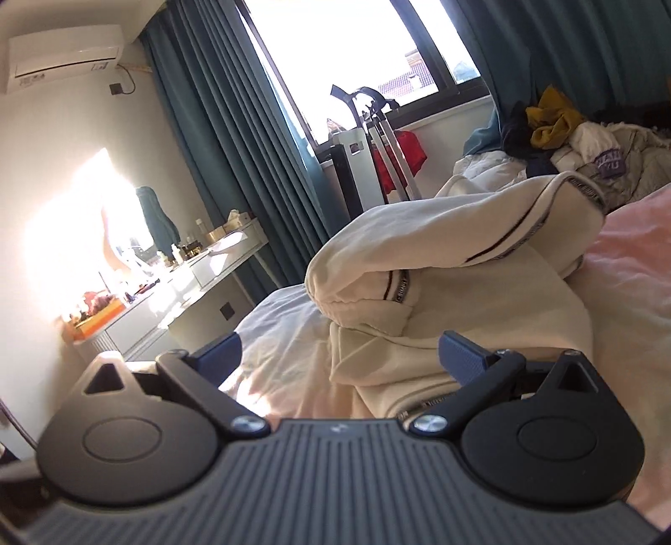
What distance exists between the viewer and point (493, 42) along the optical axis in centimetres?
91.4

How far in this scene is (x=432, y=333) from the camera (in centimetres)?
32.4

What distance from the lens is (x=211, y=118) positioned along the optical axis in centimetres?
161.0

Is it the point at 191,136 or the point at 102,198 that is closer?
the point at 102,198

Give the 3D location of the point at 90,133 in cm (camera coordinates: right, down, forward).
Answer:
(-140.2, -70.9, 121.4)

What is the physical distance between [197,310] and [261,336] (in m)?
1.367

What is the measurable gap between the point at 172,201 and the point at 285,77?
3.245ft

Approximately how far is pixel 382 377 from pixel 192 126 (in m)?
1.907

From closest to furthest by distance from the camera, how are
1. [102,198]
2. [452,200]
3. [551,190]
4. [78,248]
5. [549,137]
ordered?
[551,190]
[452,200]
[549,137]
[78,248]
[102,198]

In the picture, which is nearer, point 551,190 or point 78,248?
point 551,190

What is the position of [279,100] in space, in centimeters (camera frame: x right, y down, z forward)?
(-31.9, -82.2, 143.6)

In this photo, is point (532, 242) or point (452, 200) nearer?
point (532, 242)

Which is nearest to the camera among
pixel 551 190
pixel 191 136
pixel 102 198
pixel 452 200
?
pixel 551 190

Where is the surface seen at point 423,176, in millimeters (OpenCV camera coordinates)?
(387, -394, 1399)

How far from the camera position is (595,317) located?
0.778 feet

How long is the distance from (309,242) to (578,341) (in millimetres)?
1603

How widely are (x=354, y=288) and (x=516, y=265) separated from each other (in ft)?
0.592

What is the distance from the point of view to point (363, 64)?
4.612ft

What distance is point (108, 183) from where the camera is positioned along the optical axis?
1309 millimetres

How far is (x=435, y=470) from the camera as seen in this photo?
43mm

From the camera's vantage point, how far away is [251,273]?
1983 mm

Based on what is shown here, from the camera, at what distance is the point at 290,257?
1.842 m

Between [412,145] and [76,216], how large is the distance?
1665 mm
